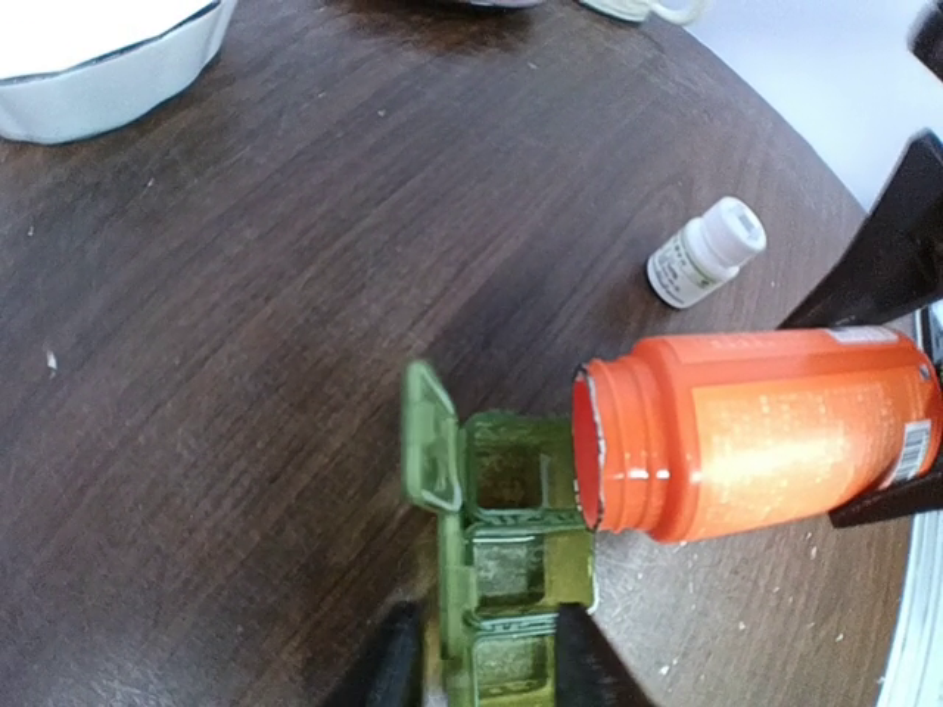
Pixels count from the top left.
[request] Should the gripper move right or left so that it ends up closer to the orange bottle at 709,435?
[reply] right
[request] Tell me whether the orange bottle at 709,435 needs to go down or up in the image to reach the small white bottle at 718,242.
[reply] up
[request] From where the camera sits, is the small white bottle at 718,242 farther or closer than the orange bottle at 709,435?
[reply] farther
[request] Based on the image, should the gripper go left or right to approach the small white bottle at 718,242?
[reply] right
